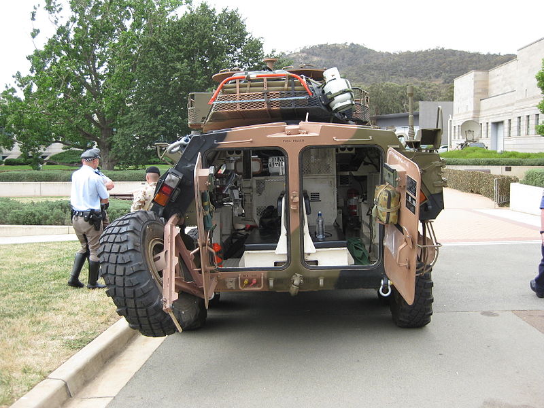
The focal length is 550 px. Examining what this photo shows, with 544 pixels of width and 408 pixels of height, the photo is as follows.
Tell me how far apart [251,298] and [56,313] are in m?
2.34

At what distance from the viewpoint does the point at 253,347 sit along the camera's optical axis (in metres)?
5.16

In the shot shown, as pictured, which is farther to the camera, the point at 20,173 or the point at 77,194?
the point at 20,173

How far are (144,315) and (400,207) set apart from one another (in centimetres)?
219

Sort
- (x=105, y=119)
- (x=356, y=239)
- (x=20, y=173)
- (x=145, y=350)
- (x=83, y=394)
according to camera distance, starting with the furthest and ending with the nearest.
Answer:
(x=105, y=119), (x=20, y=173), (x=356, y=239), (x=145, y=350), (x=83, y=394)

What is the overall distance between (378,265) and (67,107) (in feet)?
90.9

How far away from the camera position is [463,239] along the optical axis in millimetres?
11258

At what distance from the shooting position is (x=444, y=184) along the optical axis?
17.0 feet

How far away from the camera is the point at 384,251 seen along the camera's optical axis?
5.00 metres

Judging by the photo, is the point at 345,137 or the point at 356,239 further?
the point at 356,239

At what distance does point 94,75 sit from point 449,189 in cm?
2027

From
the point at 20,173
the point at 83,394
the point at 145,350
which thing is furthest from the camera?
the point at 20,173

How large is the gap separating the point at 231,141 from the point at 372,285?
1843 mm

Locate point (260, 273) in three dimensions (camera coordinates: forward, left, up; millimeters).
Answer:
(4984, 108, -633)

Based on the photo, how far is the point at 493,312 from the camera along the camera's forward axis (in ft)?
20.3

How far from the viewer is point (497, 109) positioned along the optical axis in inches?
1875

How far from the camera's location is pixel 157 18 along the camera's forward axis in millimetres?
31094

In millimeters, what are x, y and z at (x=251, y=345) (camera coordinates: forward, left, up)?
(5195, 190, -1343)

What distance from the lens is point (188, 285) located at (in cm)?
472

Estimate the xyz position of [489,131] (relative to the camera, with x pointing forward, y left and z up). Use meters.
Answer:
(49.84, -19.81, 6.58)

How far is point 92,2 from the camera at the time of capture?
99.0 ft

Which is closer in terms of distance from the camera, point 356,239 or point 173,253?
point 173,253

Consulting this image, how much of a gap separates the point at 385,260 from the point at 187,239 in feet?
5.92
